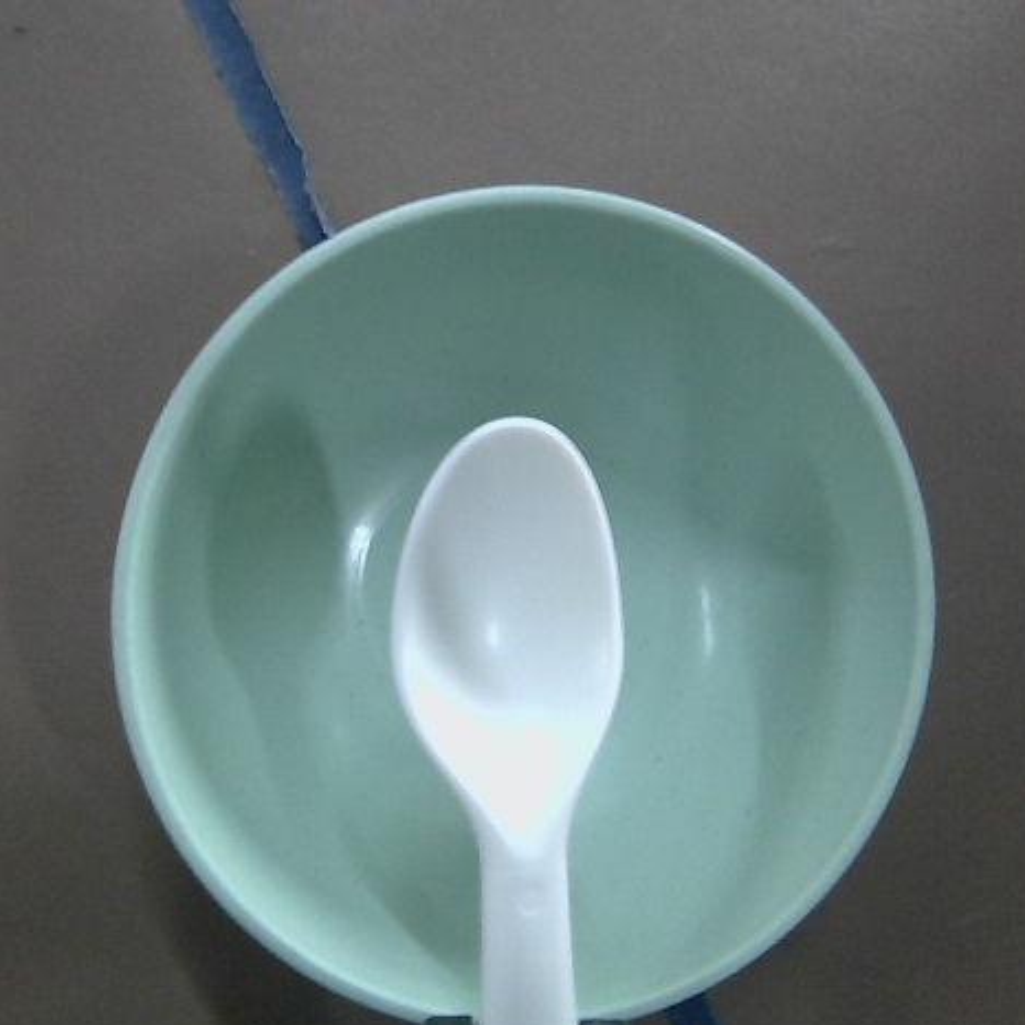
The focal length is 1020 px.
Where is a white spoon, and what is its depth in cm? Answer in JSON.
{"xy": [511, 638], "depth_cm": 17.5}
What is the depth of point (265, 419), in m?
0.184
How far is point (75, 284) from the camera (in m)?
0.210
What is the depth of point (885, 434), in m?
0.176
